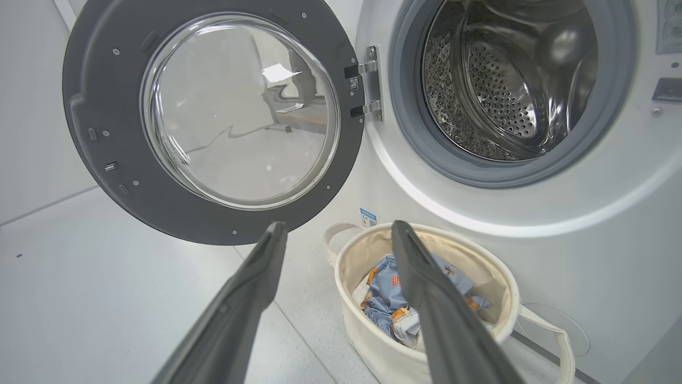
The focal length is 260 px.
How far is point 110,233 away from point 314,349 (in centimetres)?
116.5

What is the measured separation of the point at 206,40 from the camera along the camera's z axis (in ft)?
1.167

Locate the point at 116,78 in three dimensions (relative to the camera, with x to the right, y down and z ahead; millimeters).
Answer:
(-286, -146, 329)

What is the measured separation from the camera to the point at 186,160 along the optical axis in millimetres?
396

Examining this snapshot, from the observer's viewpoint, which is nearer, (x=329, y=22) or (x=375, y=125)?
(x=329, y=22)

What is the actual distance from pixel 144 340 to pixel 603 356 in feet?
3.111

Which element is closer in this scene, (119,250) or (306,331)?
(306,331)

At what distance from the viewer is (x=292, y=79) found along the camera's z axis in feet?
1.344

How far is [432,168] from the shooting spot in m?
0.504

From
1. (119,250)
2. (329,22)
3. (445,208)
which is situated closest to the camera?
(329,22)

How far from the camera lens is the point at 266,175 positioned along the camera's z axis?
457 mm

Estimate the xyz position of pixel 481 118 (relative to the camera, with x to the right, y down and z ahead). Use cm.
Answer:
(36.7, -18.7, 66.4)

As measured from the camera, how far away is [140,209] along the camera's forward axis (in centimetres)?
39.2

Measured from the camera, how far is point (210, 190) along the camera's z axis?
423 millimetres

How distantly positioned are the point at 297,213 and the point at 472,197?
1.067ft

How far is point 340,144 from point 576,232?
1.258 ft

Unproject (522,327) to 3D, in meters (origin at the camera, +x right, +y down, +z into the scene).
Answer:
(0.326, 0.240, 0.450)

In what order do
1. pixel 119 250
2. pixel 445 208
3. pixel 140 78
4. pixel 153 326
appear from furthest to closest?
pixel 119 250
pixel 153 326
pixel 445 208
pixel 140 78

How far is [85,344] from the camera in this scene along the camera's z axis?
0.662 meters

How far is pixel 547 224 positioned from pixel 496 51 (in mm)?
435

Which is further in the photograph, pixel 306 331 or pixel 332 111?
pixel 306 331

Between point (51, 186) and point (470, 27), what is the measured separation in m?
2.072

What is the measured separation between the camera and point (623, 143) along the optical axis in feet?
0.894
